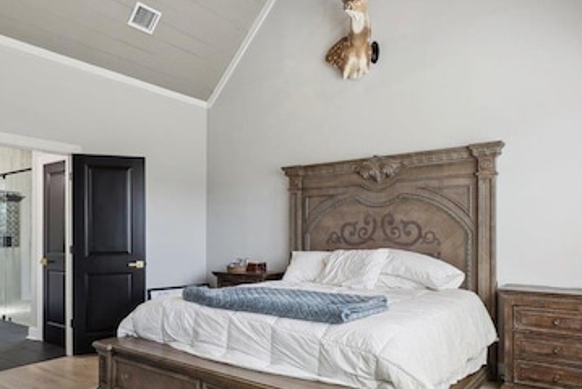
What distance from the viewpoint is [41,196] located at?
5.26 meters

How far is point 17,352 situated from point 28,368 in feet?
2.54

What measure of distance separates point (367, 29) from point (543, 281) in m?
2.73

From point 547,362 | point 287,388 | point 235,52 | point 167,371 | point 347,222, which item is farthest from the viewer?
point 235,52

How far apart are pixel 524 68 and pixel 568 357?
2222 mm

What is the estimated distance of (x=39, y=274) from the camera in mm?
5175

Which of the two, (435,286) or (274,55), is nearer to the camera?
(435,286)

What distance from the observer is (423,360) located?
7.28 feet

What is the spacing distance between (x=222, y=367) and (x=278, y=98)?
3.64 meters

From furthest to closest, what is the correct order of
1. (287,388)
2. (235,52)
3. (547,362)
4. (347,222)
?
(235,52), (347,222), (547,362), (287,388)

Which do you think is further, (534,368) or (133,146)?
(133,146)

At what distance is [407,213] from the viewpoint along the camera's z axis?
431 centimetres

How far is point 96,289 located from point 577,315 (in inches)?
164

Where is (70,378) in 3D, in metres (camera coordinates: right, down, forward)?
(-1.88, 1.57, 3.71)

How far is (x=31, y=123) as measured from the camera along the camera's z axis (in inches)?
169

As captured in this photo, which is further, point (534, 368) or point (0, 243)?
point (0, 243)

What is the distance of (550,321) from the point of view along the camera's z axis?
3.19 m

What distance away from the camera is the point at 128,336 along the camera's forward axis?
10.0ft

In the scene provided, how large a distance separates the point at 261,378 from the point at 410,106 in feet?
10.1

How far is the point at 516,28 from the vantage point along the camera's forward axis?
12.9ft

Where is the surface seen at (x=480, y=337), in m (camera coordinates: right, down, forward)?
(1.34, 1.03, 3.27)

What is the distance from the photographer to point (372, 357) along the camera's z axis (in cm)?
204

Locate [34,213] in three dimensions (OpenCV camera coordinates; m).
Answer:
(-3.06, 0.23, 5.35)
